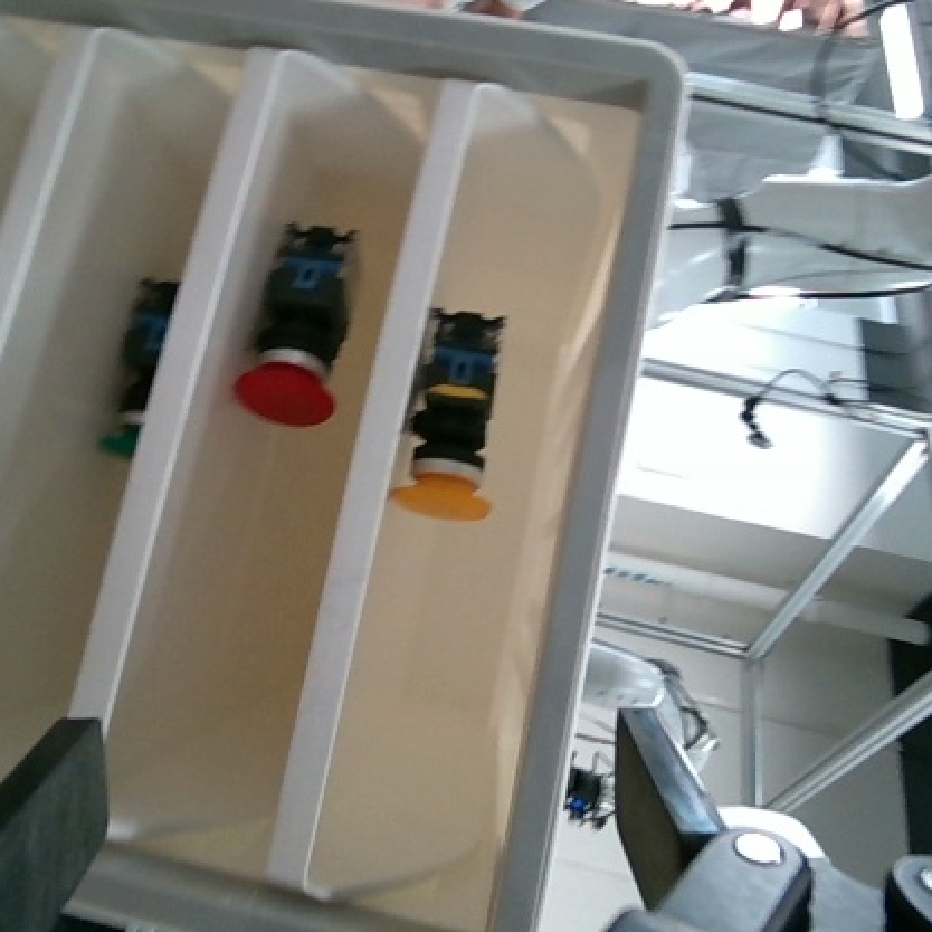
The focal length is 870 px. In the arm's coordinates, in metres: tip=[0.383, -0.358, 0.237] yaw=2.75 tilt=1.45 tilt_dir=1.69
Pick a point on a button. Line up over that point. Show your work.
Button: at (448, 425)
Spot straight below the gripper: left of the picture
Error right in the picture ~ 0.120 m
Error up in the picture ~ -0.127 m
Picture right, in the arm's axes = (cos(yaw), sin(yaw)) = (cos(2.75), sin(2.75)) = (-0.924, 0.382)
Picture up, in the arm's axes = (-sin(yaw), cos(yaw)) = (-0.382, -0.924)
Move = error right * picture right + error up * picture up = 0.120 * (-0.924, 0.382) + (-0.127) * (-0.382, -0.924) = (-0.062, 0.163) m
Goal = tip + move = (0.383, -0.358) + (-0.062, 0.163) = (0.321, -0.195) m
Distance to move = sqrt((-0.062)**2 + 0.163**2) = 0.174 m
Lined up to begin with (within 0.02 m)? 0.174 >= 0.02, so no
